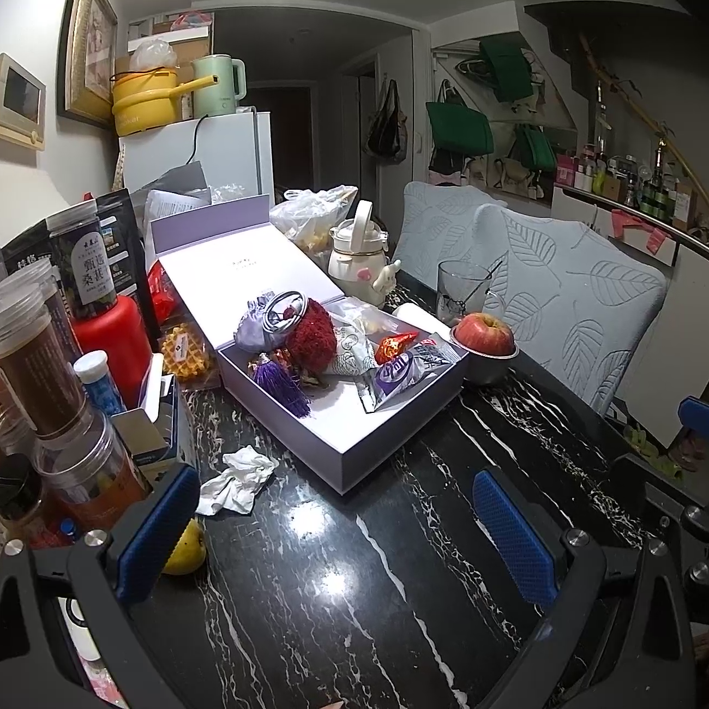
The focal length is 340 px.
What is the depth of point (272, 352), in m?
0.40
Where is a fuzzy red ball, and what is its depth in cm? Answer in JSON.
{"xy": [310, 332], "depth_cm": 37.2}
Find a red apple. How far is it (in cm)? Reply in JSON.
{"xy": [482, 332], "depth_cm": 38.0}
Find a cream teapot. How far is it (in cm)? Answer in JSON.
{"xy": [359, 256], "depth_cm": 49.9}
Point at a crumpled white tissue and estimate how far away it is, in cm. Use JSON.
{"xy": [239, 480], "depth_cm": 29.2}
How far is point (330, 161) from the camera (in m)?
3.20
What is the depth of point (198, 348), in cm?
42.0
